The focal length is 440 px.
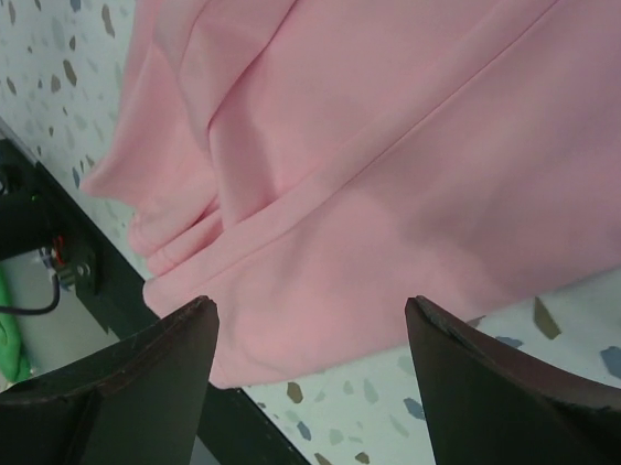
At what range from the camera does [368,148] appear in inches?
7.59

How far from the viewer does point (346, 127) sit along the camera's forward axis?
0.647 feet

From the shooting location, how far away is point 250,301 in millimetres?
275

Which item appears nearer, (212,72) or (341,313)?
(212,72)

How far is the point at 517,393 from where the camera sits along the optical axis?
0.068m

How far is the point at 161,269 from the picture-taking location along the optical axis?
1.000 feet

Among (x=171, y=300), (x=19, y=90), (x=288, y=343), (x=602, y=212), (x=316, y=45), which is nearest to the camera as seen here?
(x=602, y=212)

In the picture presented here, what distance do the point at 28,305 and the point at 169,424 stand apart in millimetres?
695

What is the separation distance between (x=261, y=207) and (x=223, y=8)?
0.099 metres

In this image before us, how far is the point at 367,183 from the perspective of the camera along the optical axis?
0.200 metres

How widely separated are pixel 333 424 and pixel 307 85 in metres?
0.207

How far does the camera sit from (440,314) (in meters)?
0.119

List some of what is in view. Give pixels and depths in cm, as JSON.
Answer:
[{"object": "pink hem", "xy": [317, 234], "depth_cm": 22.8}]

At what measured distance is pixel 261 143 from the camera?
23.0 centimetres

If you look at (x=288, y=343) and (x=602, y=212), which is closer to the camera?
(x=602, y=212)

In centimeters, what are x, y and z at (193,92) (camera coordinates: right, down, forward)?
(-5.7, -6.9, 21.5)

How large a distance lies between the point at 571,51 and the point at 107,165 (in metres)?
0.285

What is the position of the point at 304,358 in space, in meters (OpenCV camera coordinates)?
(-0.003, 0.079, 0.269)
